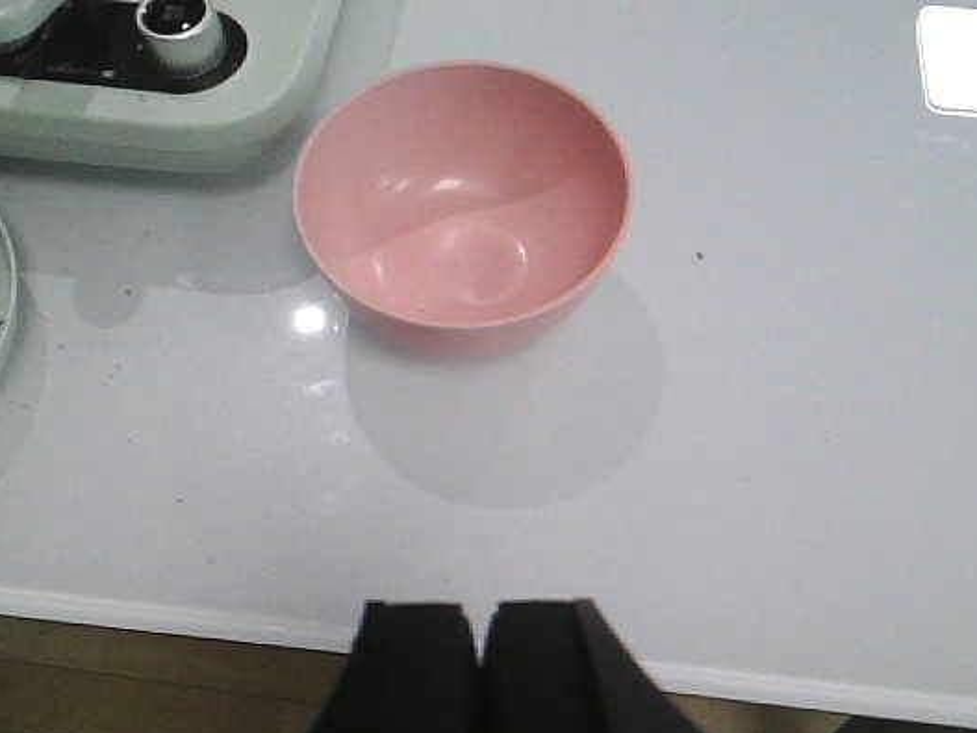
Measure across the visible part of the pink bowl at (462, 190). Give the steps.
True size ≈ 13.2 cm
Edges: (295, 195), (629, 195)
Size in pixels = 629 − 295 = 334 px
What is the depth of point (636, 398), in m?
0.383
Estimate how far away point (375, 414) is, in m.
0.382
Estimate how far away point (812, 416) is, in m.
0.378
